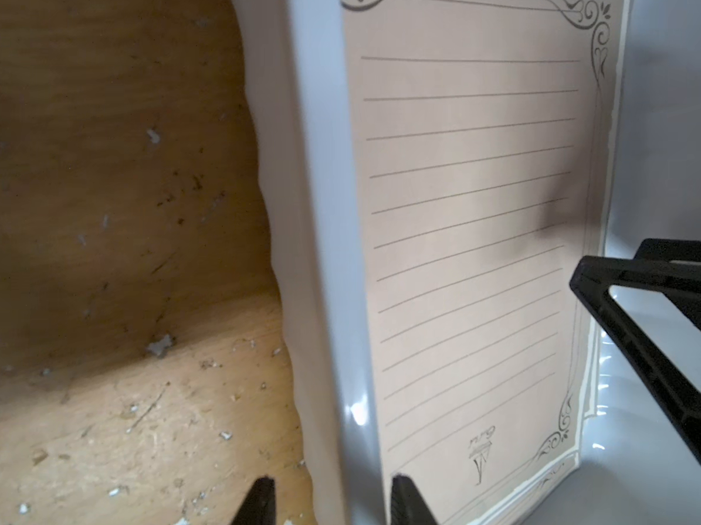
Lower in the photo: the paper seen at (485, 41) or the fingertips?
the fingertips

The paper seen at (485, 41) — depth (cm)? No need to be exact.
14

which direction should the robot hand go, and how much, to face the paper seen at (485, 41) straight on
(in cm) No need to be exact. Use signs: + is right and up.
(6, 9)

